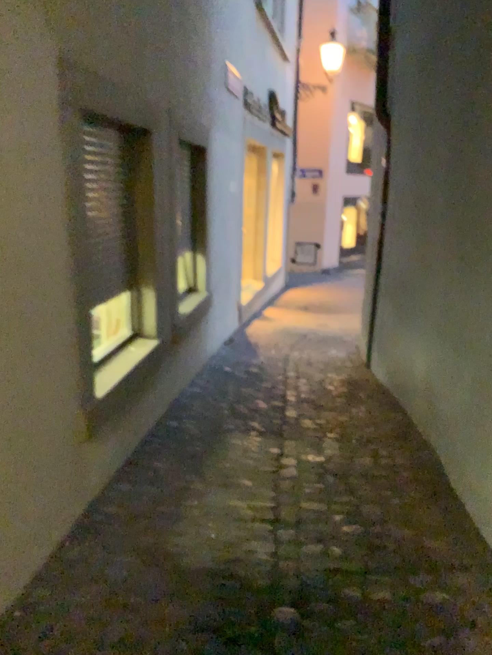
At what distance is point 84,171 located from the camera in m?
2.31

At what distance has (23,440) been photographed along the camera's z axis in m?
1.78

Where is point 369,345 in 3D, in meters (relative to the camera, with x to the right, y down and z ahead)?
(1.09, 0.22, 4.85)

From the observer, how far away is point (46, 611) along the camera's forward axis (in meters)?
1.73

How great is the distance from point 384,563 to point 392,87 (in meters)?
3.39

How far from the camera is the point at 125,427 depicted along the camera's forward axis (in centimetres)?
279

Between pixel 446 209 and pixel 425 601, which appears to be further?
pixel 446 209

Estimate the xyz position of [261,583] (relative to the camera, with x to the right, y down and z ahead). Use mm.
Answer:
(58, 935, 1956)

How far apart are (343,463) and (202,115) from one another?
2758 millimetres

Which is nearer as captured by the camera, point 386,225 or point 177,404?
point 177,404

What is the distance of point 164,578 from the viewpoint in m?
1.95

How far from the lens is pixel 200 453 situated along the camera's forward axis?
2.98 metres

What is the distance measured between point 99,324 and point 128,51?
1384mm

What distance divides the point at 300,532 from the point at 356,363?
2.81 m

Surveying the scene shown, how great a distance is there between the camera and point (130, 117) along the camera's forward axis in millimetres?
2639

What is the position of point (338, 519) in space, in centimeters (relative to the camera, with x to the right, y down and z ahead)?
(40, 86, 238)

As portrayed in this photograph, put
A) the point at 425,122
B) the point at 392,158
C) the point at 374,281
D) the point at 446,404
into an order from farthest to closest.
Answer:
the point at 374,281 → the point at 392,158 → the point at 425,122 → the point at 446,404

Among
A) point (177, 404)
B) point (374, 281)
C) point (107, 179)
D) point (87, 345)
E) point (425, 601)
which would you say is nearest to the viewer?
point (425, 601)

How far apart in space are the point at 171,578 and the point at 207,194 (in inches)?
130

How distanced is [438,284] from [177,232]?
1746 mm

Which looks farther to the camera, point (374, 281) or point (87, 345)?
point (374, 281)

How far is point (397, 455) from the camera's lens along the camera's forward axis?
3.02 m

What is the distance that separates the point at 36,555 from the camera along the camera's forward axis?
1.91 meters
